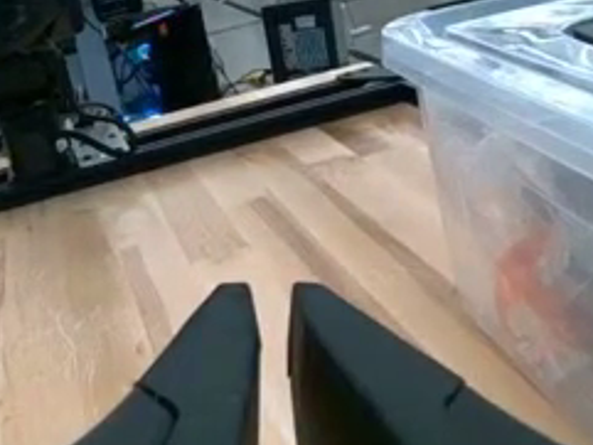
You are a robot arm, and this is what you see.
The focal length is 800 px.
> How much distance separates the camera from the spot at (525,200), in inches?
The depth is 13.6 inches.
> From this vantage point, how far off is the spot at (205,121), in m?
The spot at (205,121) sits about 0.723 metres away.
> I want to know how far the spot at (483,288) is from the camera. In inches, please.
Looks like 15.6 inches.
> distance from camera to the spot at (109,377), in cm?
I'd estimate 40.9 centimetres.
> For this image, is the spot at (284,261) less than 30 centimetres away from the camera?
Nope
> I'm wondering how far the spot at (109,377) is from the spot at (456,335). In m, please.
Somewhere around 0.174 metres.
